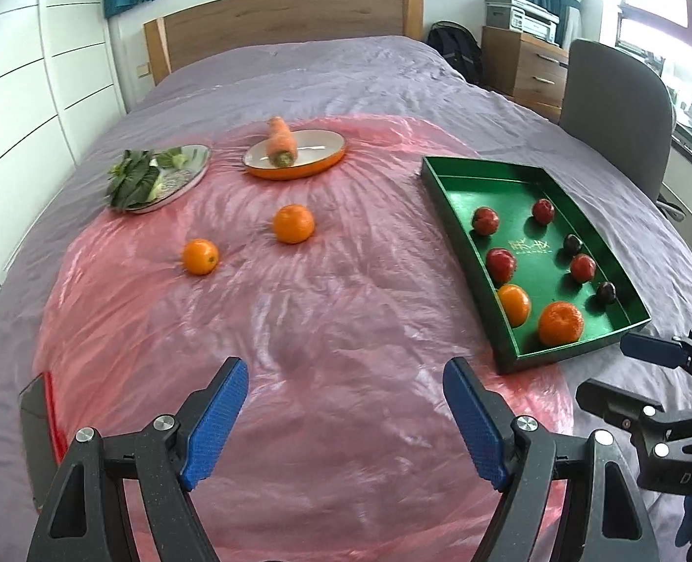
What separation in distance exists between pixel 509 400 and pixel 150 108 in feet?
4.39

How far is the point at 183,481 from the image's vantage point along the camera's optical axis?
0.05 m

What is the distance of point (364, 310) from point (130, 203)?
15.86 inches

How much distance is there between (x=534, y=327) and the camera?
239 mm

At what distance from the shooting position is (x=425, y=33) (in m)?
1.28

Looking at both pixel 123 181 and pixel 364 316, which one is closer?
pixel 364 316

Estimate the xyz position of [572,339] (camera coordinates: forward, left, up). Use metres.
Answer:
(0.201, -0.194, -0.050)

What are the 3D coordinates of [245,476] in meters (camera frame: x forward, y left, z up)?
(0.166, 0.069, -0.134)

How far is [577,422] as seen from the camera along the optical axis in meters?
0.17

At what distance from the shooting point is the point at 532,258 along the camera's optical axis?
0.30 meters

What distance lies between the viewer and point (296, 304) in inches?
10.44

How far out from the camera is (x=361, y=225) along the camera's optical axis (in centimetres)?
32.5

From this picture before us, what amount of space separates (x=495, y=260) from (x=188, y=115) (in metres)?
0.86

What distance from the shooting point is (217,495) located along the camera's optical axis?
155 millimetres

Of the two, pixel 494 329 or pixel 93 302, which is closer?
pixel 494 329

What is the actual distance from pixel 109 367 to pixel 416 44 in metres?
1.68

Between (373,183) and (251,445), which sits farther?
(373,183)
